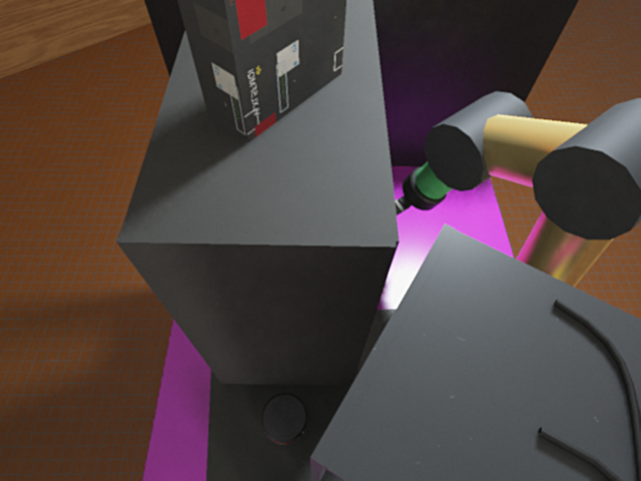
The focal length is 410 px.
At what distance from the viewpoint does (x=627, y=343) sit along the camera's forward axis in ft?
0.92

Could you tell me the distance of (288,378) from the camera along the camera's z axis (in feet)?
2.55

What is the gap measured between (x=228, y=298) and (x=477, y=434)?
308mm

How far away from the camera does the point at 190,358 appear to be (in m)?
0.84

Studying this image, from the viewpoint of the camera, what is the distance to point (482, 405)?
0.844 ft

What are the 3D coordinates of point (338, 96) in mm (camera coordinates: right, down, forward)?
(21, -170, 491)

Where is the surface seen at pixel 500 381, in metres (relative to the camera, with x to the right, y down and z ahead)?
(0.115, 0.090, 0.265)

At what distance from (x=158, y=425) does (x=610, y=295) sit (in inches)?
69.62

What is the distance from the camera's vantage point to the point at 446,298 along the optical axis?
0.30 metres

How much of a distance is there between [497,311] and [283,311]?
27.7 centimetres

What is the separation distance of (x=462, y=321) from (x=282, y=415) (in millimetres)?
563

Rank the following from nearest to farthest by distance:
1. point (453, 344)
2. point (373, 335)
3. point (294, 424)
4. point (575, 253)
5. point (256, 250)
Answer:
point (453, 344)
point (256, 250)
point (575, 253)
point (294, 424)
point (373, 335)

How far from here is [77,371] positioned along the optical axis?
59.32 inches

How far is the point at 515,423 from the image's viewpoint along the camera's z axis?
25.2cm

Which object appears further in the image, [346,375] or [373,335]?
[373,335]

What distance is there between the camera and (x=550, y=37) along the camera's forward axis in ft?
2.71

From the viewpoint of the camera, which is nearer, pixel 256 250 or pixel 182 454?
pixel 256 250

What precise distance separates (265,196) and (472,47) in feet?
2.17

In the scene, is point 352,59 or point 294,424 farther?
point 294,424

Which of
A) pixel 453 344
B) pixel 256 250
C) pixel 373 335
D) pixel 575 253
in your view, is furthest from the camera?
pixel 373 335

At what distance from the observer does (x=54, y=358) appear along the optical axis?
5.021ft

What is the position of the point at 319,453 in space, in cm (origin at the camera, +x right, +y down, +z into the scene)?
(0.0, 12.4, 24.1)

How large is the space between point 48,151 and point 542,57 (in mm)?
2196
